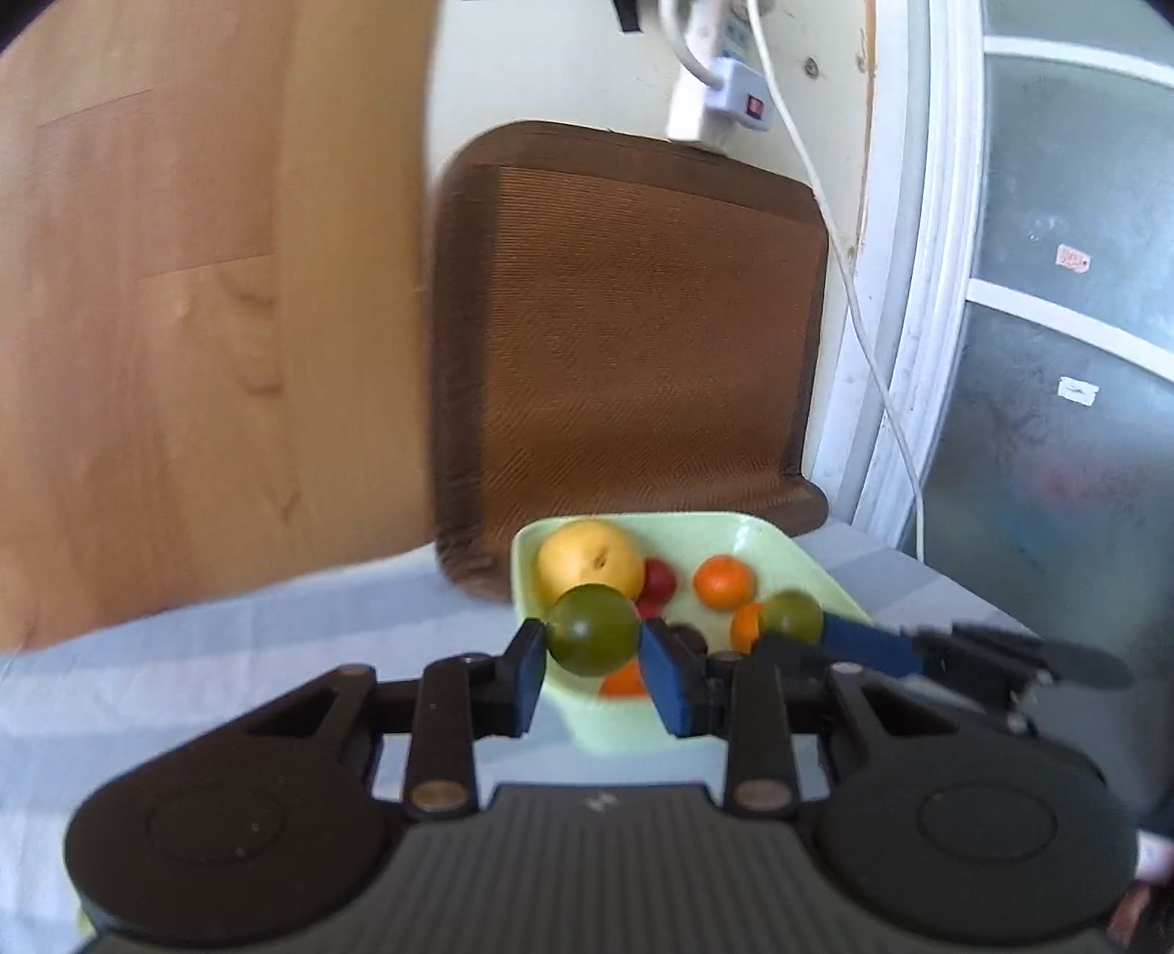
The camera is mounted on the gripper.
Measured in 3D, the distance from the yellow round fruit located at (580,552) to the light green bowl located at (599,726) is 10.9 centimetres.
